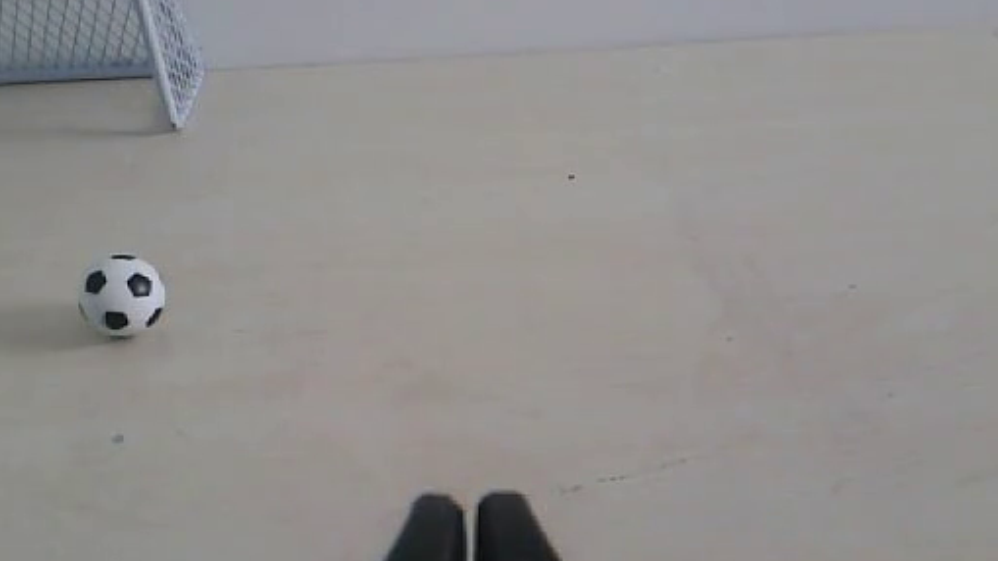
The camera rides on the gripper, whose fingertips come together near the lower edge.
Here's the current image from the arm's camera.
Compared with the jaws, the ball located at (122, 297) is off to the left.
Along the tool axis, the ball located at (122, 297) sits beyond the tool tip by 0.286 m.
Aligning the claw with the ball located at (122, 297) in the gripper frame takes 0.148 m left and 0.069 m down.
